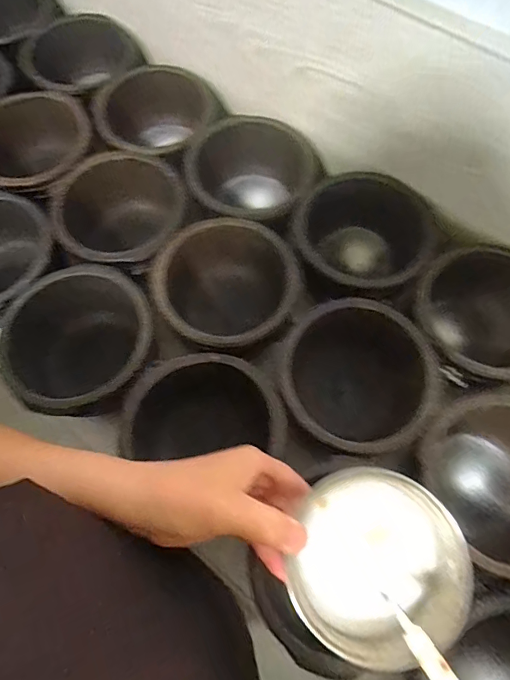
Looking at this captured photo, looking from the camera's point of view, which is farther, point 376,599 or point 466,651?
point 466,651

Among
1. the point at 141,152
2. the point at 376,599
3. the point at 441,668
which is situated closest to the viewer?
the point at 441,668

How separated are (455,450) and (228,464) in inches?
10.54

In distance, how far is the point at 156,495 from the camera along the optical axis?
0.898 feet

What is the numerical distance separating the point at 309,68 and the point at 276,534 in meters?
0.431

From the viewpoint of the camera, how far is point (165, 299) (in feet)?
1.403

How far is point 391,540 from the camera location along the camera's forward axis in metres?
0.301

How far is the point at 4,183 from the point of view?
19.01 inches

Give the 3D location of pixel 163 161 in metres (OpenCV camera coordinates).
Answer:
(-0.107, -0.211, 0.509)

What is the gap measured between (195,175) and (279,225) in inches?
5.17

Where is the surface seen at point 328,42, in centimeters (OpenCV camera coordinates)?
(7.0, -28.1, 40.6)

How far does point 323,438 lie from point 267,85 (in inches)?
15.52

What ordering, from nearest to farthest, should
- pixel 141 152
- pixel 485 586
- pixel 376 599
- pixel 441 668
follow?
pixel 441 668, pixel 376 599, pixel 485 586, pixel 141 152

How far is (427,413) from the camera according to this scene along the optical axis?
0.387m

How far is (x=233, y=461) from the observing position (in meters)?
0.301

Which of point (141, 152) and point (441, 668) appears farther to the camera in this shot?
point (141, 152)

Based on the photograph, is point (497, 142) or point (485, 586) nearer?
point (485, 586)

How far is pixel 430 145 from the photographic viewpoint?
1.434ft

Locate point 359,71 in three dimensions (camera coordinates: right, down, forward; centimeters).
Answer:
(9.9, -25.5, 40.8)

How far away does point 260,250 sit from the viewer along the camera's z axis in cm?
48.9

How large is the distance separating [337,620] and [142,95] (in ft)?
1.971

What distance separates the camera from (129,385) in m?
0.401

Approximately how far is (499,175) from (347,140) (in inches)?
6.61
